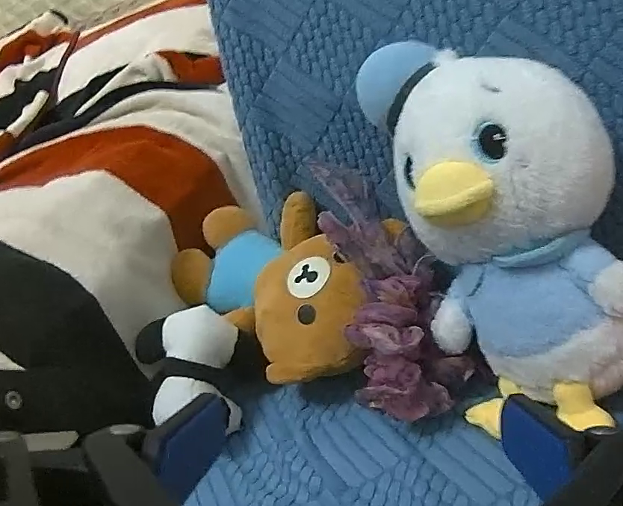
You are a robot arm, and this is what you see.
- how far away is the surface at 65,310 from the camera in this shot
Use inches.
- roughly 15.2 inches
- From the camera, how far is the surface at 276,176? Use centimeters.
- roughly 47.2 centimeters
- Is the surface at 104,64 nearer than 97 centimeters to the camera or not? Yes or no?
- yes
